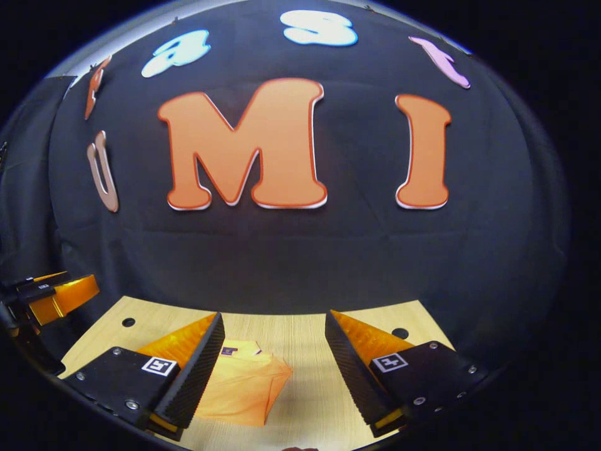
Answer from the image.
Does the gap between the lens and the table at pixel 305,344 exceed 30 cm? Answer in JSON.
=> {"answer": true}
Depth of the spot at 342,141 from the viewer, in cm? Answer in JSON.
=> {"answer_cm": 36.7}
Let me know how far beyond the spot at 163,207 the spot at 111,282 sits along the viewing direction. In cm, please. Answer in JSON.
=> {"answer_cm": 8.4}
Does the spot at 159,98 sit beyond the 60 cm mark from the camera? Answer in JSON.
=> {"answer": false}
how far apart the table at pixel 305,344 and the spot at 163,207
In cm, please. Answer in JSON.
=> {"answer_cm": 54.2}
